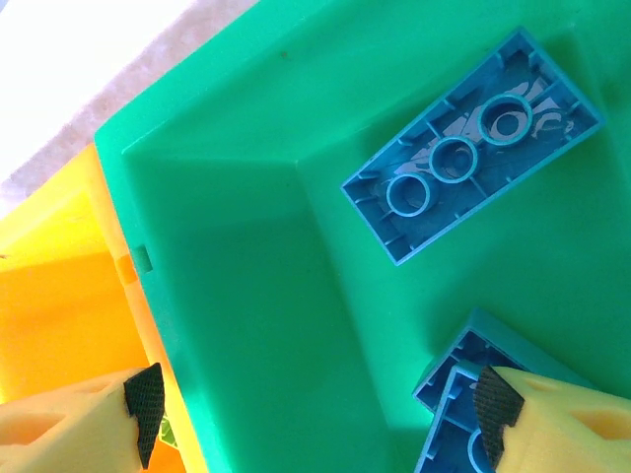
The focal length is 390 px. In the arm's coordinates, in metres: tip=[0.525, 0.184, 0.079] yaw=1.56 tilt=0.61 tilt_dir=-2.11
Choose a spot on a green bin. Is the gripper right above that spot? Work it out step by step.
Green bin: pixel (246, 89)
Spot straight below the gripper: (401, 311)
Offset right in the picture ≈ -0.022 m
Offset up in the picture ≈ 0.072 m
Picture right, in the arm's axes = (cos(yaw), sin(yaw)) = (cos(1.56), sin(1.56)) = (0.011, 1.000)
Picture up, in the arm's axes = (-sin(yaw), cos(yaw)) = (-1.000, 0.011)
Move = offset right × picture right + offset up × picture up = -0.022 × (0.011, 1.000) + 0.072 × (-1.000, 0.011) = (-0.072, -0.021) m
New position = tip + move = (0.525, 0.184) + (-0.072, -0.021) = (0.453, 0.163) m
Length of the move = √((-0.072)² + (-0.021)²) = 0.075 m
Lined up (within 0.02 m)? 0.075 ≥ 0.02, so no
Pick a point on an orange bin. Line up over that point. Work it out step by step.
Orange bin: pixel (60, 297)
Spot straight below the gripper: (401, 311)
Offset right in the picture ≈ -0.159 m
Offset up in the picture ≈ -0.007 m, ignoring height (the point only appears above the landing spot because of the viewpoint)
Picture right, in the arm's axes = (cos(yaw), sin(yaw)) = (cos(1.56), sin(1.56)) = (0.011, 1.000)
Picture up, in the arm's axes = (-sin(yaw), cos(yaw)) = (-1.000, 0.011)
Move = offset right × picture right + offset up × picture up = -0.159 × (0.011, 1.000) + (-0.007) × (-1.000, 0.011) = (0.005, -0.159) m
New position = tip + move = (0.525, 0.184) + (0.005, -0.159) = (0.530, 0.025) m
Length of the move = √(0.005² + (-0.159)²) = 0.159 m
Lined up already (within 0.02 m)? 0.159 ≥ 0.02, so no
